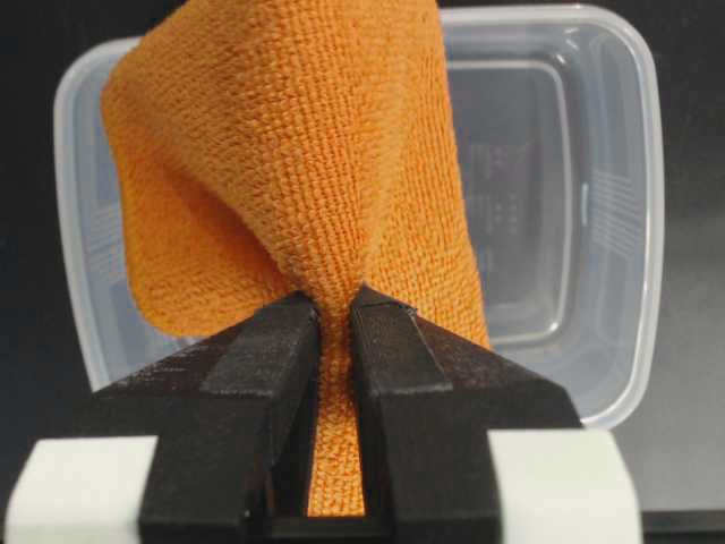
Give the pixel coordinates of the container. (648, 171)
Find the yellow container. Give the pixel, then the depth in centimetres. No yellow container in view, so I can't say.
